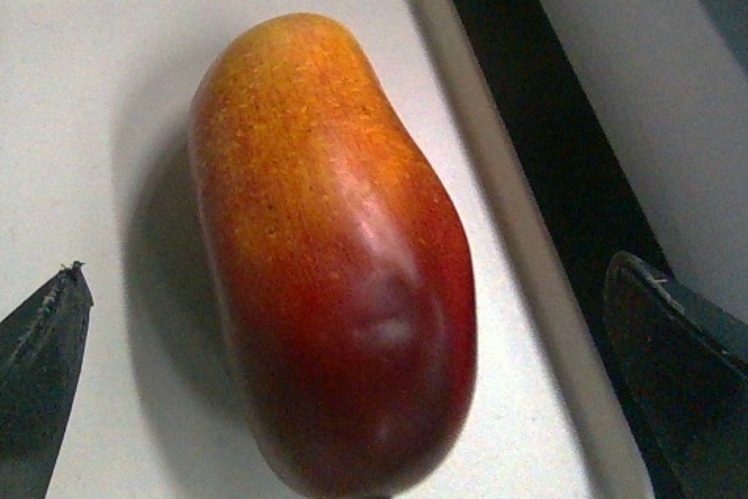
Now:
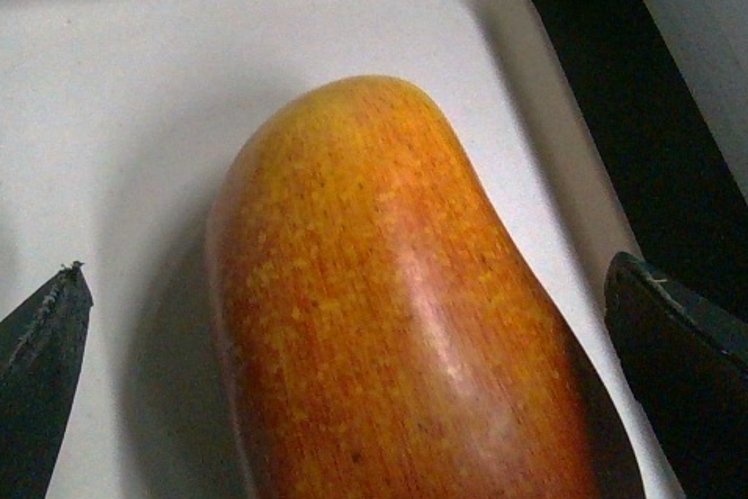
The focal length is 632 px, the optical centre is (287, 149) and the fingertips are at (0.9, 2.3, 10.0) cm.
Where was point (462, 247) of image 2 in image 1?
[349, 99]
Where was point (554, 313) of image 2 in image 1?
[416, 151]
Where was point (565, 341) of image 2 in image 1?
[421, 166]
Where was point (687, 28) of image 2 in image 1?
[561, 6]
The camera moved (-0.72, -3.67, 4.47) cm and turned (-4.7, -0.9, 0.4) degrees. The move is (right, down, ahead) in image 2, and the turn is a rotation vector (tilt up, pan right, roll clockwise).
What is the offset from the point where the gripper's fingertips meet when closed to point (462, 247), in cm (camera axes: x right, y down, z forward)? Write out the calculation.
Same point in image 1: (349, 99)
Lens distortion: small
Corrected for the turn = (349, 99) rotated by (4.7, 0.9, -0.4) degrees = (359, 46)
Parallax in y = 46 − 247 = -201 px
Pixels from centre = 46 − 149 = -103 px
Depth = (focal length × move down − pixels from centre × move ahead) ÷ parallax = (632 × (-3.67) − (-103) × 4.47) ÷ (-201) = (-2319.44 − (-460.41)) ÷ (-201) = -1859.03 ÷ (-201) = 9.2 cm
Right of the camera = (x − centre x) × depth ÷ focal length = (462 − 287) × 9.2 ÷ 632 = 2.5 cm
Down from the camera = (y − centre y) × depth ÷ focal length = (247 − 149) × 9.2 ÷ 632 = 1.4 cm
Offset = (right, down, depth) − fingertips = (2.5, 1.4, 9.2) − (0.9, 2.3, 10.0) = (1.6, -0.9, -0.8) cm
Between the fingers? maybe
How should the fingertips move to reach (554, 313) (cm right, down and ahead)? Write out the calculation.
Same point in image 1: (416, 151)
Lens distortion: small
Corrected for the turn = (416, 151) rotated by (4.7, 0.9, -0.4) degrees = (427, 98)
Parallax in y = 98 − 313 = -215 px
Pixels from centre = 98 − 149 = -51 px
Depth = (focal length × move down − pixels from centre × move ahead) ÷ parallax = (632 × (-3.67) − (-51) × 4.47) ÷ (-215) = (-2319.44 − (-227.97)) ÷ (-215) = -2091.47 ÷ (-215) = 9.7 cm
Right of the camera = (x − centre x) × depth ÷ focal length = (554 − 287) × 9.7 ÷ 632 = 4.1 cm
Down from the camera = (y − centre y) × depth ÷ focal length = (313 − 149) × 9.7 ÷ 632 = 2.5 cm
Offset = (right, down, depth) − fingertips = (4.1, 2.5, 9.7) − (0.9, 2.3, 10.0) = (3.2, 0.2, -0.3) cm
Between the fingers? maybe
